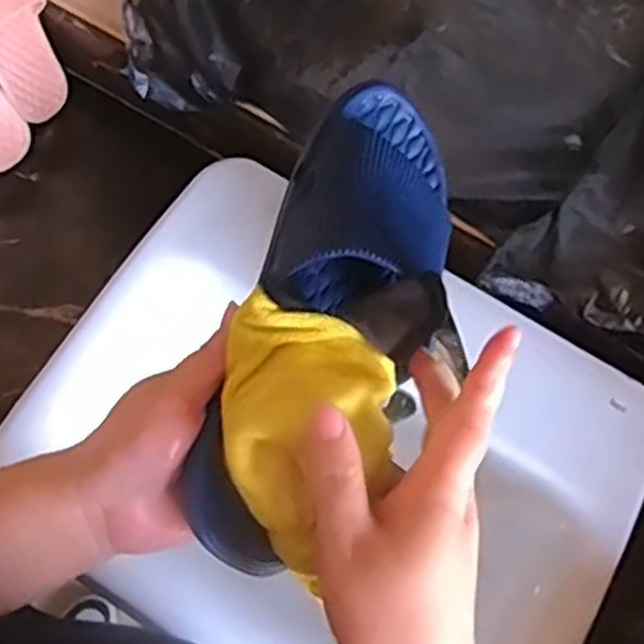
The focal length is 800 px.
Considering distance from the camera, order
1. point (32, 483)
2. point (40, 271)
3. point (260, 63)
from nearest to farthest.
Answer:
1. point (32, 483)
2. point (260, 63)
3. point (40, 271)

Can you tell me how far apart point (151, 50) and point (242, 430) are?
1.905 ft

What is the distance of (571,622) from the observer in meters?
0.746

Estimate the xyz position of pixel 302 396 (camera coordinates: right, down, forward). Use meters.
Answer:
(-0.010, 0.033, 0.355)

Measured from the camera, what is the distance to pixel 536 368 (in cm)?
81.1

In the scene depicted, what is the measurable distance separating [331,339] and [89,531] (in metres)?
0.154

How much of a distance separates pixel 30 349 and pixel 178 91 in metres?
0.327

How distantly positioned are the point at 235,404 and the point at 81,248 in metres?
0.598

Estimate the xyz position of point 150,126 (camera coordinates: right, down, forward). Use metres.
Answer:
(-0.207, -0.234, 0.931)

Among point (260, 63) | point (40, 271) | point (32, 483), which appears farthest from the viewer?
point (40, 271)

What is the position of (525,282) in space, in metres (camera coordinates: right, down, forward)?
(0.205, -0.041, 0.845)

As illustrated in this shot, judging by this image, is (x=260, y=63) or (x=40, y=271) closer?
(x=260, y=63)

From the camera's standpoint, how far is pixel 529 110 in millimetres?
616

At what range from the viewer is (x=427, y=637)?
31.9 cm

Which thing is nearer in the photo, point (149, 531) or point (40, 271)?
point (149, 531)

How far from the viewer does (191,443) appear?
384mm

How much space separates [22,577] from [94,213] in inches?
24.19

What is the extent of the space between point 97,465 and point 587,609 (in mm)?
535

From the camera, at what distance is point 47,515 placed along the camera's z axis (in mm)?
378

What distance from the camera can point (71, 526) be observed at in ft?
1.263

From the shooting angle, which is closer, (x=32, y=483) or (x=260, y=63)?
(x=32, y=483)

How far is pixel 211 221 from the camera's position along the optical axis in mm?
842

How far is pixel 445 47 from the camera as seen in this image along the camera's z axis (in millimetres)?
561
